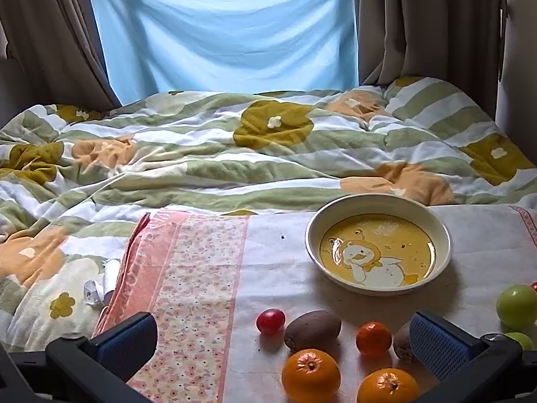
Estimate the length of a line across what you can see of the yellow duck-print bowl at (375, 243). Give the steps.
Actual size ≈ 19.9 cm
Opposite edges: (306, 244), (451, 244)
Size in pixels = 451 - 306 = 145 px
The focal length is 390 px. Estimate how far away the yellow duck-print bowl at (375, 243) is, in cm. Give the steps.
Depth = focal length × actual size / size in pixels = 390 × 19.9 / 145 = 53.5 cm
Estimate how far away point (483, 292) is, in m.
0.461
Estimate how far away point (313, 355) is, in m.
0.371
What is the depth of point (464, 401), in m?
0.068
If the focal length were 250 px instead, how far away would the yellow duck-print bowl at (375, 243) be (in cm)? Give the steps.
Depth = focal length × actual size / size in pixels = 250 × 19.9 / 145 = 34.3 cm
